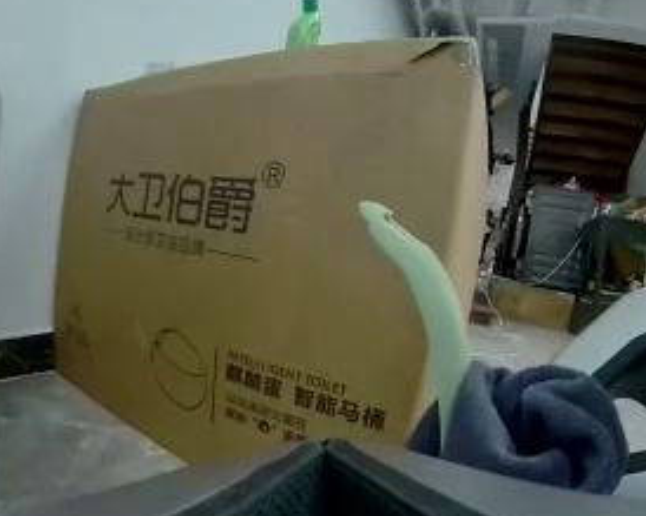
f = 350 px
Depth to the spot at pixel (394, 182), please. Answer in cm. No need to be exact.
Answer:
39 cm
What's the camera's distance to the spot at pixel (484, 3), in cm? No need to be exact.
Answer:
270 cm
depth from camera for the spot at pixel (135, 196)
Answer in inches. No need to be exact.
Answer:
22 in
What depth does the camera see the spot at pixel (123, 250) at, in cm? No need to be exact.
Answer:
57 cm
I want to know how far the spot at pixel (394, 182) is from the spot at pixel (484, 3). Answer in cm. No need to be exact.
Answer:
352 cm
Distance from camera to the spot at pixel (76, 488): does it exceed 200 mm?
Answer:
yes
